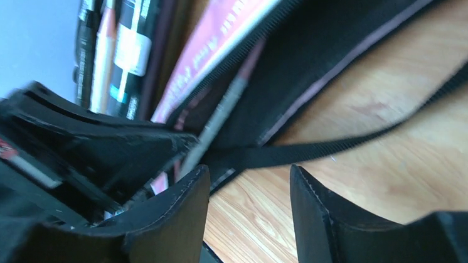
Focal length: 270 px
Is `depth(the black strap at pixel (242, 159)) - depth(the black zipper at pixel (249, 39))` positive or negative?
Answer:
positive
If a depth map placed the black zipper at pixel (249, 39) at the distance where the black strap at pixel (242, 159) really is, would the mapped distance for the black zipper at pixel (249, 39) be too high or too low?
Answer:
too high
